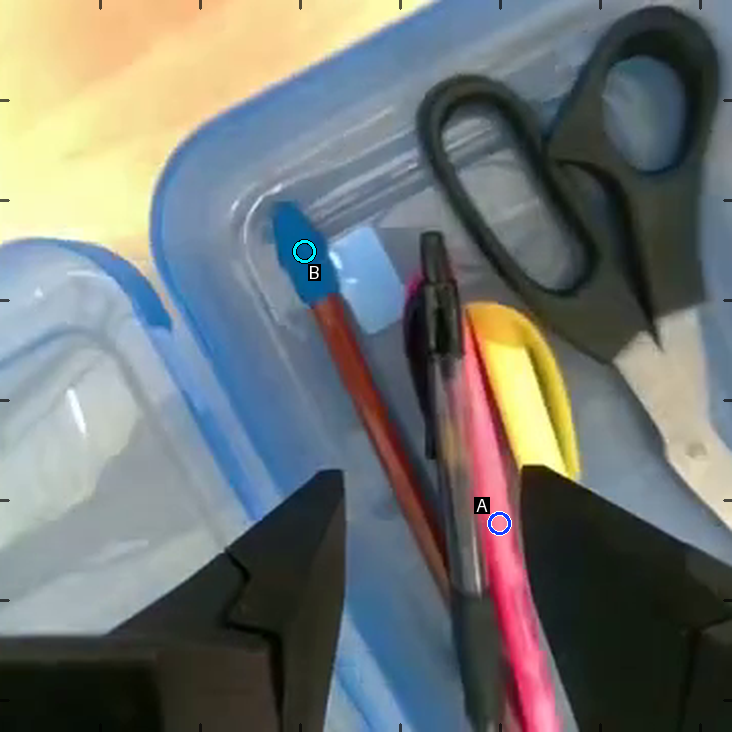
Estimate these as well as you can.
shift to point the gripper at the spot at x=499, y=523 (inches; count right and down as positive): 0.9, 1.3
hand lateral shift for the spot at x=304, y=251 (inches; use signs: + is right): -1.0
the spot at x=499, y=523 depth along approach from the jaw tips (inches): 1.7
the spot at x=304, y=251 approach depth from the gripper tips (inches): 2.6
